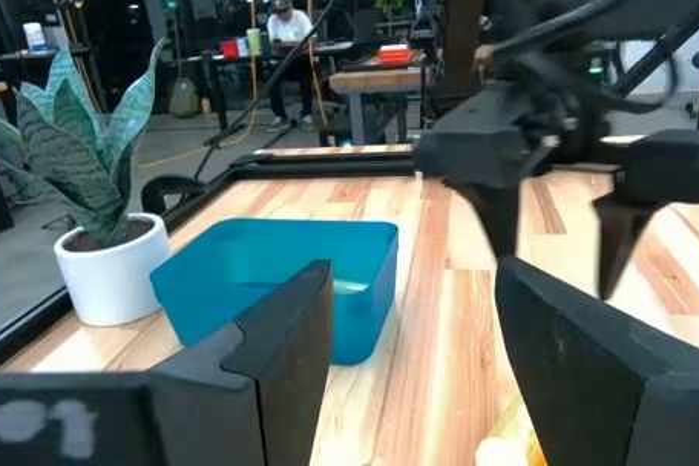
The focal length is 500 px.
How far the fingers are from the green plant @ <80, 152>?
Answer:
approx 375 mm
Fingertips to the white pot @ <106, 275>, what's the distance?
Answer:
413 mm in a straight line.
